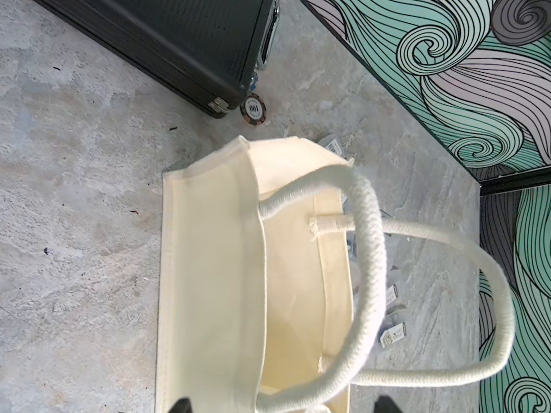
Which lateral side of the fingertips, as seen in the photo, is the handle near 367,309 on?
right
fingertips past the handle near 367,309 after moving the gripper 2 centimetres forward? Yes or no?
no
